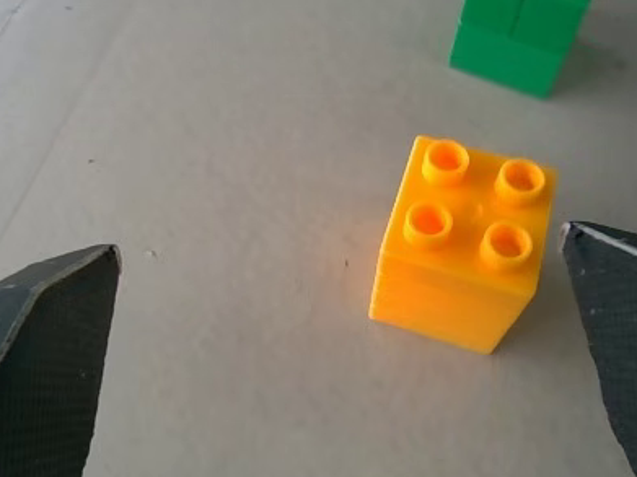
[INFO] depth to the point at [310, 111]: 18.8 cm.
[INFO] lens-to-point at [149, 4] distance: 21.1 cm.
[INFO] the point at [342, 344] range from camera: 15.6 cm.
[INFO] the point at [479, 28] distance to camera: 17.9 cm.
[INFO] distance camera to the point at [243, 15]: 20.6 cm.
[INFO] distance between the point at [310, 111] and the point at [243, 15]: 4.6 cm.
[INFO] the point at [432, 116] camera depth: 18.5 cm.
[INFO] depth of the point at [168, 158]: 18.3 cm.
